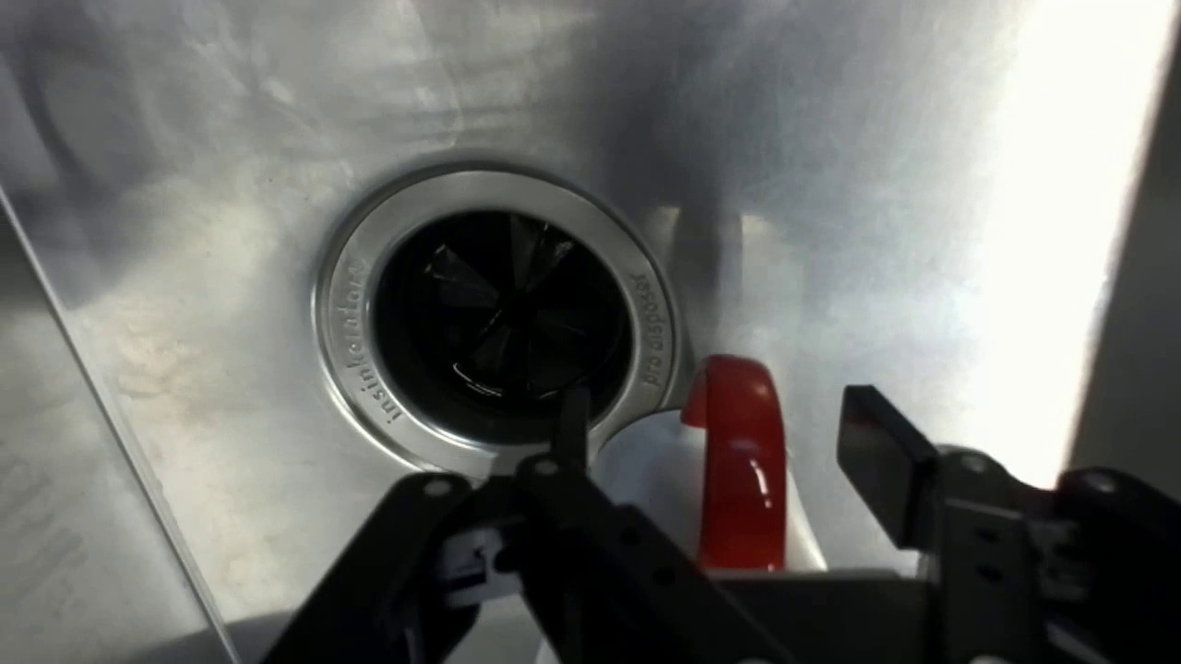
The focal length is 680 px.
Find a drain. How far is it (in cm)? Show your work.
Position in the image: (494, 302)
Endpoints: (326, 363), (656, 275)
Apparent size = √((656 − 326)² + (363 − 275)²) = 342 px
Physical size ≈ 11.4 cm
Depth = focal length × physical size ÷ apparent size = 680 × 11.4 ÷ 342 = 22.7 cm
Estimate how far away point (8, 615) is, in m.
0.194
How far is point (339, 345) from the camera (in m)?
0.225
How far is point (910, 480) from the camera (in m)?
0.130
